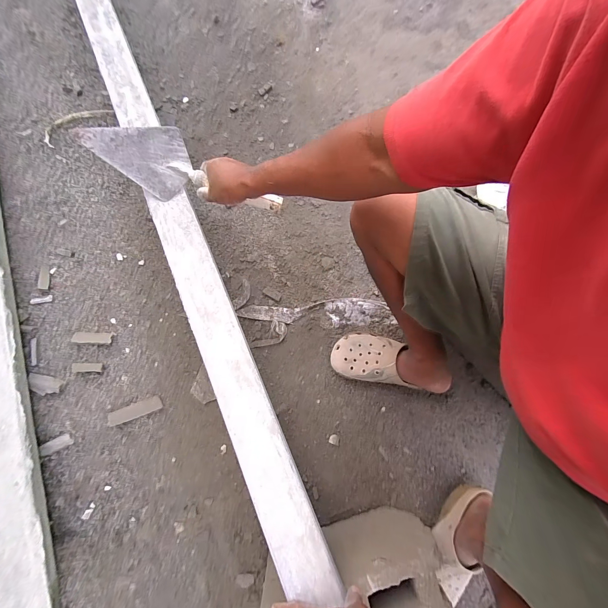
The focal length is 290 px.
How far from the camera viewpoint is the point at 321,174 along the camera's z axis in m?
0.374

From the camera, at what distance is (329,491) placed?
632mm

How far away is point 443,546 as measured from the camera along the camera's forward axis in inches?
22.91

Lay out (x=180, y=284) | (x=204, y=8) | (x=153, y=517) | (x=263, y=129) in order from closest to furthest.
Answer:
(x=180, y=284) < (x=153, y=517) < (x=263, y=129) < (x=204, y=8)

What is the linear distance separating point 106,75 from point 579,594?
3.851 ft

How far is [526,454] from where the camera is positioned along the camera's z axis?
1.404 ft

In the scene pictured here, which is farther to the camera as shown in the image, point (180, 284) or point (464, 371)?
point (464, 371)

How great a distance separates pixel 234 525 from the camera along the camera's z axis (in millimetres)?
614

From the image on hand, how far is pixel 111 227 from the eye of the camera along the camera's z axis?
77.2 centimetres

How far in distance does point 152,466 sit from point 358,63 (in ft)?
4.006

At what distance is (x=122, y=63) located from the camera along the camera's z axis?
0.670 m

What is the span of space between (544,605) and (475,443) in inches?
15.73

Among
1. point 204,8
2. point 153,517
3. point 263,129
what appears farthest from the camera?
point 204,8

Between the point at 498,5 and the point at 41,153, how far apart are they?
1461 mm

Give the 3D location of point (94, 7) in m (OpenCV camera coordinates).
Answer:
(-0.522, -0.739, 0.717)

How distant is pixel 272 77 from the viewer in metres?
0.881

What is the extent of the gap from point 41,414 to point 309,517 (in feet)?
2.012

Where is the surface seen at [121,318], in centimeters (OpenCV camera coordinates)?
(-44.7, 3.4, 70.4)

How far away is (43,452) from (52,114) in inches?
36.15

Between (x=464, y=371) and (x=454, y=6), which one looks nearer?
(x=464, y=371)

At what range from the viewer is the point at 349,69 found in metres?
0.879

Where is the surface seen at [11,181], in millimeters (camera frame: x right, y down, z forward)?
(-777, -326, 765)

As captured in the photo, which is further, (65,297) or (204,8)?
(204,8)
